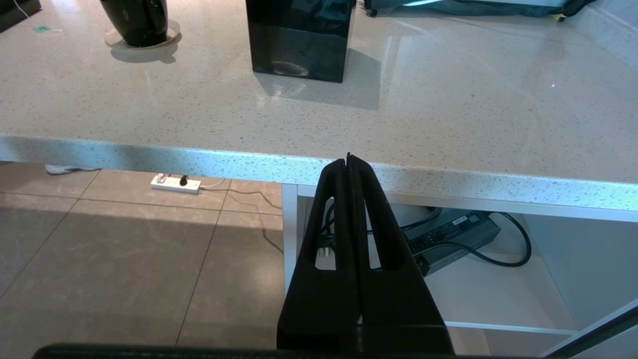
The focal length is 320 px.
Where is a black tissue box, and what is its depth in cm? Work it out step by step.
Location: (297, 28)
Edge pixels: (249, 41), (347, 41)
Size in pixels = 347 - 249 = 98 px
Physical size ≈ 12.2 cm
Distance = focal length * physical size / size in pixels = 320 * 12.2 / 98 = 39.8 cm
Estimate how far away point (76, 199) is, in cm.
122.3
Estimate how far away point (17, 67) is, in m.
0.418
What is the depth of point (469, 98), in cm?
39.9
